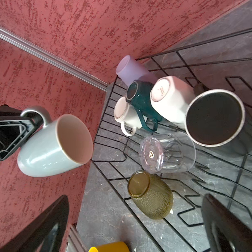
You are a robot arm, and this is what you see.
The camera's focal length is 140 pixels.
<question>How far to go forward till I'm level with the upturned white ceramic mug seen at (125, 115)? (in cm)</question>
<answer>Around 31.6 cm forward.</answer>
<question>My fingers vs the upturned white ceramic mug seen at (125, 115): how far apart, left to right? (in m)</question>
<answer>Approximately 0.017 m to the left.</answer>
